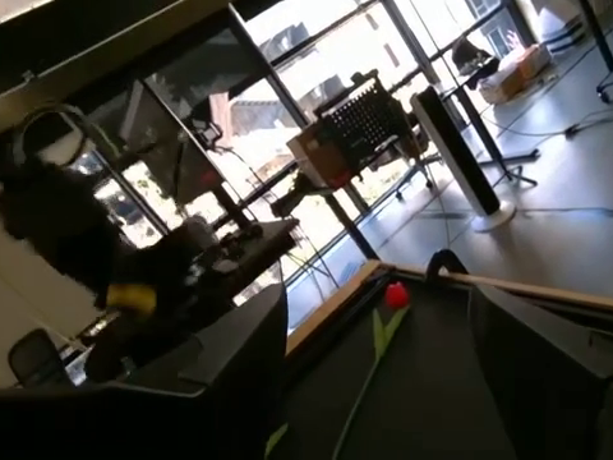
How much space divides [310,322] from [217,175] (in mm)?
499

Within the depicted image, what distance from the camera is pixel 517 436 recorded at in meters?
0.079

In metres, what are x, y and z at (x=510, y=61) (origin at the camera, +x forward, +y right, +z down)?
(4.567, 2.349, -1.942)

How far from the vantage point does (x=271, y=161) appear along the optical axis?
3723 millimetres

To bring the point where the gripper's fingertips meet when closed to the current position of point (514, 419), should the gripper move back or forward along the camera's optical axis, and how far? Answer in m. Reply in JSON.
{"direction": "back", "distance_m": 0.027}

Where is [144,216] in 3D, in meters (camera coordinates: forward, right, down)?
(3.539, -1.309, -0.110)

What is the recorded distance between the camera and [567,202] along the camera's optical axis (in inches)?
88.14

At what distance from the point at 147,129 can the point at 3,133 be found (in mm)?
2596

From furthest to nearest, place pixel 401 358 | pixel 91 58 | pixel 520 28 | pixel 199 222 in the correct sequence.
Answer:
pixel 520 28 > pixel 91 58 > pixel 401 358 > pixel 199 222

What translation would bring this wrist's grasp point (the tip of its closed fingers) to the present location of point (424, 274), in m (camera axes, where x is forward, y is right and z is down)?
(0.601, 0.185, 0.058)

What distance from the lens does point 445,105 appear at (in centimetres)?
250.8

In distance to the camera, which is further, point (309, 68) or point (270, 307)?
point (309, 68)

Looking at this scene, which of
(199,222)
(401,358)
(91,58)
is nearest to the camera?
(199,222)

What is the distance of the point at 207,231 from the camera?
0.383m

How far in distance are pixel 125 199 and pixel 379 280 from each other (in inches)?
123.89

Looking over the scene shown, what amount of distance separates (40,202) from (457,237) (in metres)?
2.733

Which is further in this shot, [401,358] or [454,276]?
[454,276]

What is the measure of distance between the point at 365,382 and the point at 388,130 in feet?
7.320

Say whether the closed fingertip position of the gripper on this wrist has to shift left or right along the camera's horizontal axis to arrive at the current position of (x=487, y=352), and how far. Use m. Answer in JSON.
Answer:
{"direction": "right", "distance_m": 0.020}

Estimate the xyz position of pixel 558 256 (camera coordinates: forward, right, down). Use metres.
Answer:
(1.913, 1.233, 0.128)

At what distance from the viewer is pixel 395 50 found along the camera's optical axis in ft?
13.820

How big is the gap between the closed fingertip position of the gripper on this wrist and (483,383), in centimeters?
41.9

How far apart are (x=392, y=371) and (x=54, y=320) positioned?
3.245 m

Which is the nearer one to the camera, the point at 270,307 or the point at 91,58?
the point at 270,307

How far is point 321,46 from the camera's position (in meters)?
3.976

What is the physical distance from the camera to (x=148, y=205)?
11.606 ft

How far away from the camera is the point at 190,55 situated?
142.14 inches
